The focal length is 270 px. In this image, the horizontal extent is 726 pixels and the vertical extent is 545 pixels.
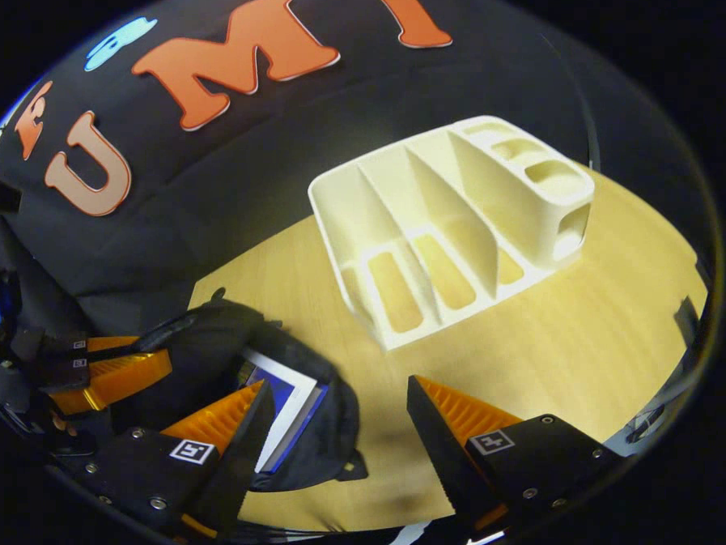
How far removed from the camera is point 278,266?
0.553 meters

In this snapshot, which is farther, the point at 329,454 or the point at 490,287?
the point at 490,287

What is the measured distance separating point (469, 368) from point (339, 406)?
157mm

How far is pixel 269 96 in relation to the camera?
14.66 inches

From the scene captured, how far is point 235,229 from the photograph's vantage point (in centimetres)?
61.0

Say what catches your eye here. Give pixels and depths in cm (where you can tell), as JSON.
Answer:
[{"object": "bag", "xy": [199, 345]}, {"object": "blue book", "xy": [283, 403], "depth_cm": 26.8}]

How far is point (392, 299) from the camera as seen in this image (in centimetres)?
36.8

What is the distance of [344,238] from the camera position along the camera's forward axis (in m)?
0.413

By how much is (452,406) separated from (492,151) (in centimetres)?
34.3

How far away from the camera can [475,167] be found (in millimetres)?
344

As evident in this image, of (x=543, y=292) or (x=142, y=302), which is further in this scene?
(x=142, y=302)

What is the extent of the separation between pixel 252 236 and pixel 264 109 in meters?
0.377

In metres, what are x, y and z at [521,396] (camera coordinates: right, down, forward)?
(0.174, 0.143, 0.207)

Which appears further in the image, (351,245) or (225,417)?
(351,245)

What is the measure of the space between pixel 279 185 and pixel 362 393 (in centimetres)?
51.7

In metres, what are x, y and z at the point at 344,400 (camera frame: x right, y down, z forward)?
(-0.018, 0.175, 0.279)

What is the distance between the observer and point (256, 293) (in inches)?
20.48

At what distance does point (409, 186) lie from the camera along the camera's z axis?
1.299 feet
